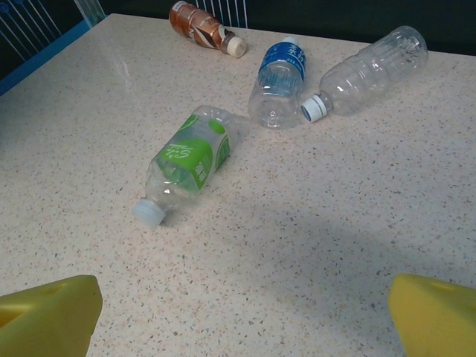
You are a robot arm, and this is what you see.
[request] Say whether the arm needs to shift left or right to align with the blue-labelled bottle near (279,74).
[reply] Right, as far as I can tell.
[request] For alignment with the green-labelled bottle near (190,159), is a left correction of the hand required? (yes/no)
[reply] yes
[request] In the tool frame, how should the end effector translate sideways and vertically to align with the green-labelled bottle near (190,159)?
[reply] It's 56 millimetres left and 46 millimetres down in the gripper's frame.
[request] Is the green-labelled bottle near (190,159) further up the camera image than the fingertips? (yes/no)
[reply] Yes.
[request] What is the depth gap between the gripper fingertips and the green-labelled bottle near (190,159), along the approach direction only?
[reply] Roughly 226 millimetres.
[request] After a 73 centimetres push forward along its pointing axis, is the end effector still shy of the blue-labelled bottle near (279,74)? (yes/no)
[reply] no
